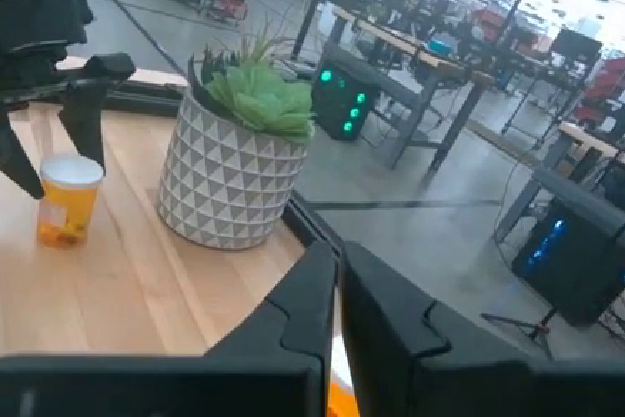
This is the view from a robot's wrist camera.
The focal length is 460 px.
Question: Determine the physical width of the white patterned pot near (231, 166).
Answer: 12.2 cm.

Question: How far away does the white cap near (70, 169) sit from the point where this was shot?
Answer: 36.1 cm.

